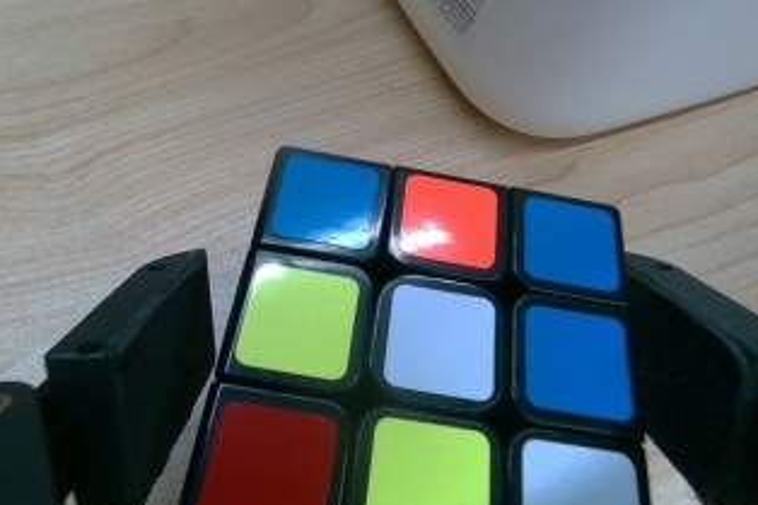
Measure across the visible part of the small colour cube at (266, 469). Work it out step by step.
Actual size ≈ 1.5 cm
Edge pixels: (194, 460), (342, 480)
Size in pixels = √((342 − 194)² + (480 − 460)²) = 149 px
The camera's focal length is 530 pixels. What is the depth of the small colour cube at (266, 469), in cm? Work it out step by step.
Distance = focal length × actual size ÷ size in pixels = 530 × 1.5 ÷ 149 = 5.3 cm
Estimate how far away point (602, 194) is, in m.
0.16
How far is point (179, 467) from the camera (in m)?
0.10
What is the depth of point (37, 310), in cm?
12.5
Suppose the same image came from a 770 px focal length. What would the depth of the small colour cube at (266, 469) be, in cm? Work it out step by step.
Distance = focal length × actual size ÷ size in pixels = 770 × 1.5 ÷ 149 = 7.8 cm
